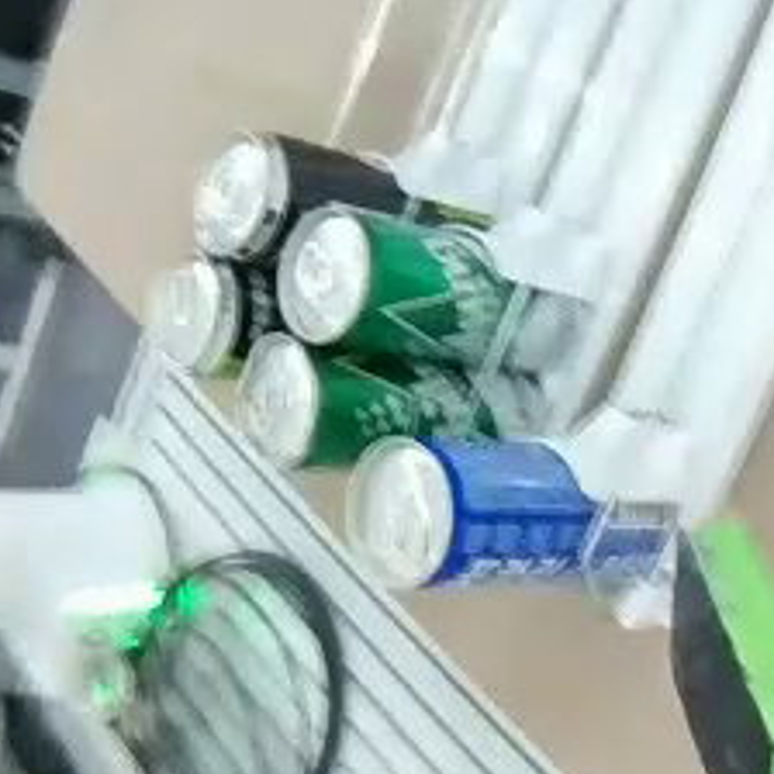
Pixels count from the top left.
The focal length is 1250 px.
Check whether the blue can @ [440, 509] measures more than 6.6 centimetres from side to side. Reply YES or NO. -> NO
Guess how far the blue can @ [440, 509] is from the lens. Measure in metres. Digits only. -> 0.411
